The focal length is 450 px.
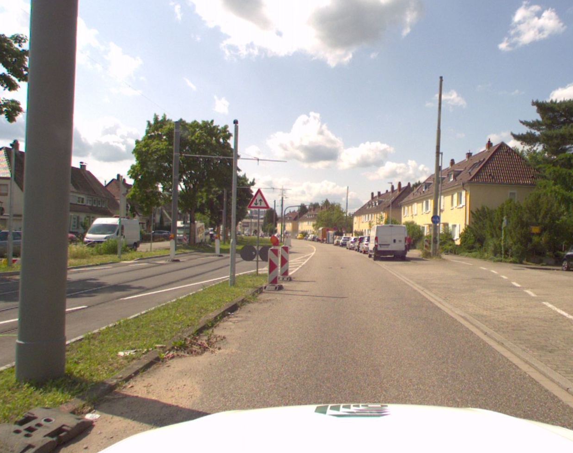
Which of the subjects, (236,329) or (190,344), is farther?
(236,329)

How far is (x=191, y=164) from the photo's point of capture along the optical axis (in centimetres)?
4243

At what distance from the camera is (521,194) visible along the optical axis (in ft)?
119

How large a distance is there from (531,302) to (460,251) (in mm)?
24163

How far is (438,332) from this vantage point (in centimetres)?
682

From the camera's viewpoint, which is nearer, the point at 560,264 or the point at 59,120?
the point at 59,120

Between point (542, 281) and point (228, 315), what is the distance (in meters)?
11.2

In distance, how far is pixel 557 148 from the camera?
1369 inches

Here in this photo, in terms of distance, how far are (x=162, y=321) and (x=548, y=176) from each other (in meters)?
33.4

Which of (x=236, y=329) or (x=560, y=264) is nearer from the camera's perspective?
(x=236, y=329)

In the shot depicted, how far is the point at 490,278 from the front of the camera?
15.6 m

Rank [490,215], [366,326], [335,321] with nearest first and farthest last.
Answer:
[366,326]
[335,321]
[490,215]

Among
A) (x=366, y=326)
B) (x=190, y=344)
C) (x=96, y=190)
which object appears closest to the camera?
(x=190, y=344)

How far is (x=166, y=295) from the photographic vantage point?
40.2 ft

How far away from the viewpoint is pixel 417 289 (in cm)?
1254

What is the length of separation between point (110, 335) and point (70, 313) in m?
3.30

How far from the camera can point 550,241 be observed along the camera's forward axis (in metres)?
25.3

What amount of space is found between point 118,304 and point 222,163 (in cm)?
3447

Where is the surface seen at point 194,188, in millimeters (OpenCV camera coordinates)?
(-9029, -3817, 47464)

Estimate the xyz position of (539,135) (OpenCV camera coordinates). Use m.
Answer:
(21.43, -7.55, 35.41)

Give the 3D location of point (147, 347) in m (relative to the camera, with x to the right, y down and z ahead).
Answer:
(-1.73, 1.53, 6.00)

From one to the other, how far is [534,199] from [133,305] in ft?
80.4

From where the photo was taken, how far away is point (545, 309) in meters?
8.69
